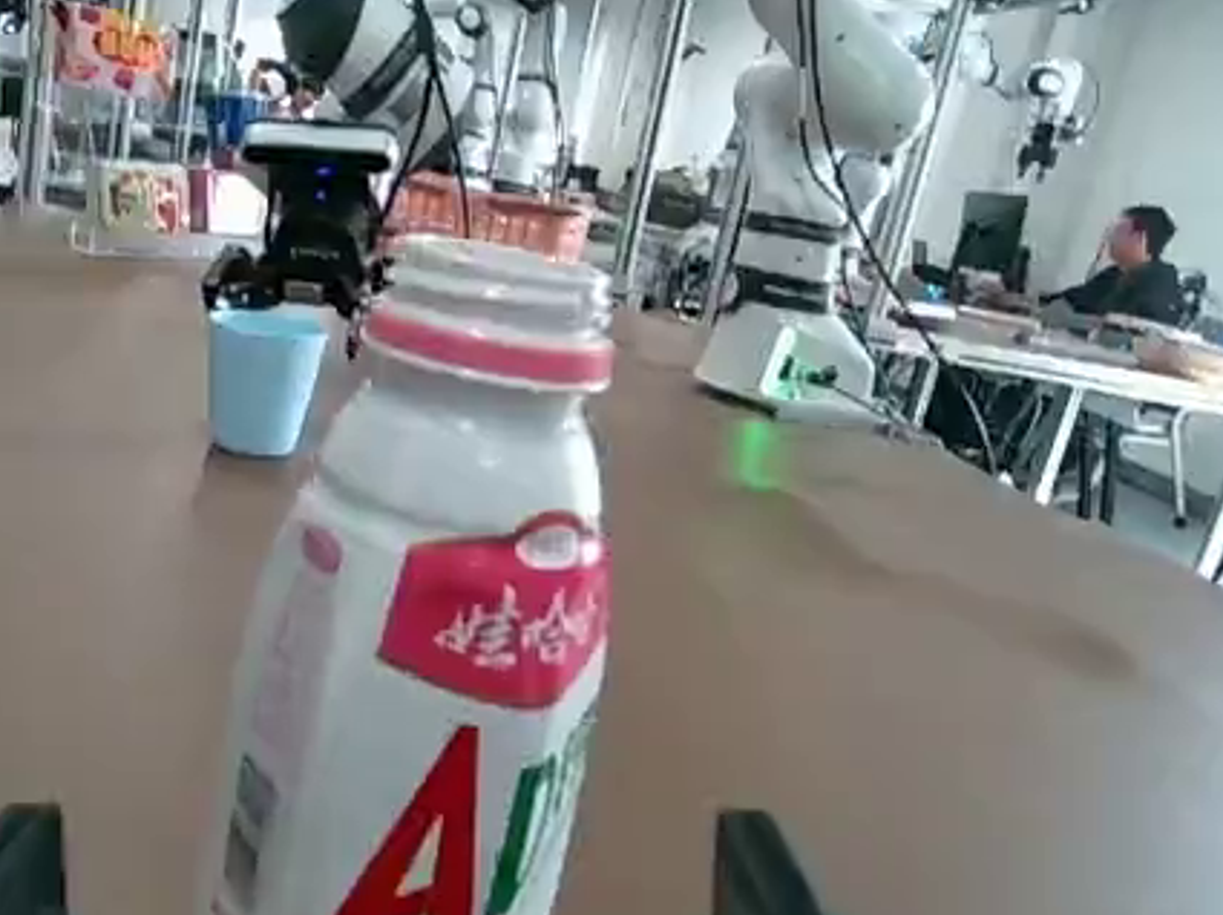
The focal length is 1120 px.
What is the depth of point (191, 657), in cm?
44.5
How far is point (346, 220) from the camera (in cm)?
80.1
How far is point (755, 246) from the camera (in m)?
1.24
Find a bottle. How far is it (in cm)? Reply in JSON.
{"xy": [410, 709], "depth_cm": 17.3}
